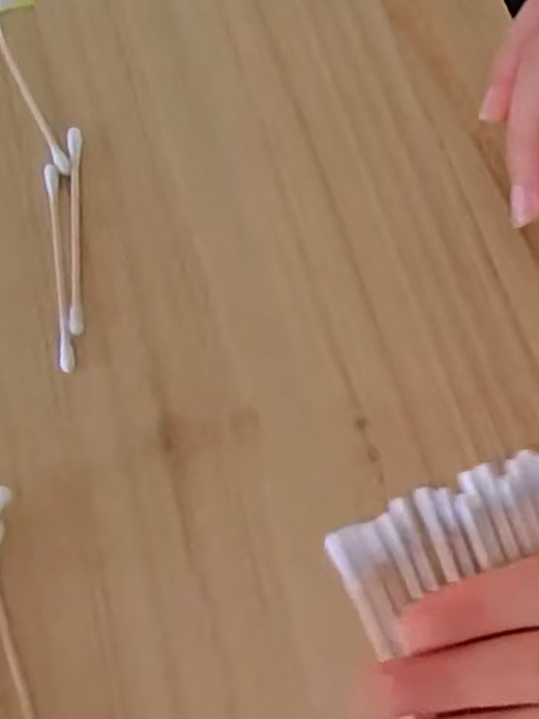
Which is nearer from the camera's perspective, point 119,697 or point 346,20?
point 119,697

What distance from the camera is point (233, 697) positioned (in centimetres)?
22.1

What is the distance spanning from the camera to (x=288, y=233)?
0.251m

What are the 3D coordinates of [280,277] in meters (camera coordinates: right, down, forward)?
(0.004, -0.026, 0.247)

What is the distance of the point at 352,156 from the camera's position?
25.7 centimetres

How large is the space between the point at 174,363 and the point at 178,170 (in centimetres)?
6.6

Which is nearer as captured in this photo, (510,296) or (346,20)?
(510,296)

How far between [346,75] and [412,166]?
0.041m

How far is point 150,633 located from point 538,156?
174 mm

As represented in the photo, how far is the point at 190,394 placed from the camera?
241mm

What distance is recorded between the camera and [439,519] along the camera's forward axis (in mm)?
226

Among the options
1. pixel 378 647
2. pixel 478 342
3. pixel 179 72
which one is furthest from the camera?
pixel 179 72

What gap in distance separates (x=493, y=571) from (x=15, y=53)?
9.23 inches

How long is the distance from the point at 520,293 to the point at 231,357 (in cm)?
9.4

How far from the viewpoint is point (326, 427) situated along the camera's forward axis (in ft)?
0.780

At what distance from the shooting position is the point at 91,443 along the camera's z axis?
9.45 inches

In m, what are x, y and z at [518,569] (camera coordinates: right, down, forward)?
(0.069, 0.058, 0.216)

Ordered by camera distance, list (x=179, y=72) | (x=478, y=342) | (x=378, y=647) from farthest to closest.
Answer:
(x=179, y=72), (x=478, y=342), (x=378, y=647)

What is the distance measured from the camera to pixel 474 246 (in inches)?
9.74

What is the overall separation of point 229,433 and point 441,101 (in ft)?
0.436

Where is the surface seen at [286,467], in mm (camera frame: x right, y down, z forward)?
(5, 32, 235)

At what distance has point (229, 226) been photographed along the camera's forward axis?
253 mm

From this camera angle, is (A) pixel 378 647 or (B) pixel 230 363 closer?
(A) pixel 378 647
